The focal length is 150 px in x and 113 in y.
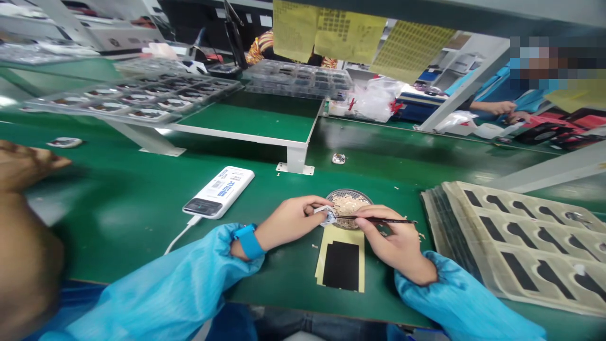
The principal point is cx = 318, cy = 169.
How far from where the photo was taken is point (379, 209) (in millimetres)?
227

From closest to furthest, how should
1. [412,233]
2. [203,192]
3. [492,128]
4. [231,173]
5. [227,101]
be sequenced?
[412,233] < [203,192] < [231,173] < [227,101] < [492,128]

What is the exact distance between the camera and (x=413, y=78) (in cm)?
45.8

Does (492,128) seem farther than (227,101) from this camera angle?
Yes

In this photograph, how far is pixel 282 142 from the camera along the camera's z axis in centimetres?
28.2

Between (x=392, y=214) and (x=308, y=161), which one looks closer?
(x=392, y=214)

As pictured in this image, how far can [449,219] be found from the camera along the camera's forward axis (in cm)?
29.3

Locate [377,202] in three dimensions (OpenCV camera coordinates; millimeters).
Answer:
(151, 112, 376)

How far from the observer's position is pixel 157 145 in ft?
1.225

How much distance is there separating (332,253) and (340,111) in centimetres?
65.5

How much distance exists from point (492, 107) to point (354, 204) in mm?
1156

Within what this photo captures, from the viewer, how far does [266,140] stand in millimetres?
277

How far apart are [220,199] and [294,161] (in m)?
0.179

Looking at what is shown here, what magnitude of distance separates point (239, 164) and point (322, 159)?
0.785 feet

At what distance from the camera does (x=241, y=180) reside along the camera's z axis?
329 millimetres

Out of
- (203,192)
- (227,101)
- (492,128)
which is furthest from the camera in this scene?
(492,128)

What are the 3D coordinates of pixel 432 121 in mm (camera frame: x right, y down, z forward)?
(481, -269, 618)

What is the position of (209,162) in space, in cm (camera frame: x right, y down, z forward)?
(-30.6, -2.3, 41.3)

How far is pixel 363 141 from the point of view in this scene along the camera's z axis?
72.4 cm

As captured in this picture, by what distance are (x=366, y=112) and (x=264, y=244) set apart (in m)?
0.720

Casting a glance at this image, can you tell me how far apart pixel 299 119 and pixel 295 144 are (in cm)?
8.9

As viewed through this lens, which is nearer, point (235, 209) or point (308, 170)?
point (235, 209)

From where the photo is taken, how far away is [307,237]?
0.922 ft
